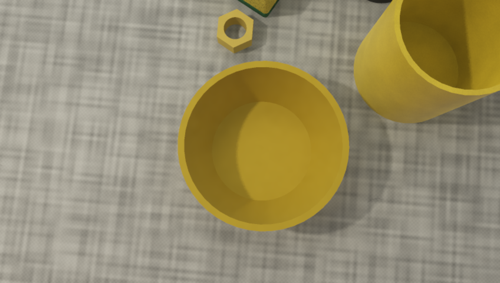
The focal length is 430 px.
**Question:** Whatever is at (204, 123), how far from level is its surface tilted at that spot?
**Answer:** 70 degrees.

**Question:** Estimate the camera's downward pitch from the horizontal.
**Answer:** 83 degrees.

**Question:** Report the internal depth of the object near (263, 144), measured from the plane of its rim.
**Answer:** 41mm.

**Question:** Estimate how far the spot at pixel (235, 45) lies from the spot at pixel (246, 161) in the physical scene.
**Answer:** 85mm.

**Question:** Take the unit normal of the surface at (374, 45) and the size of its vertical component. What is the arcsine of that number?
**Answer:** 0 degrees.

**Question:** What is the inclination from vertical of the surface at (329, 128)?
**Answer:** 18 degrees.

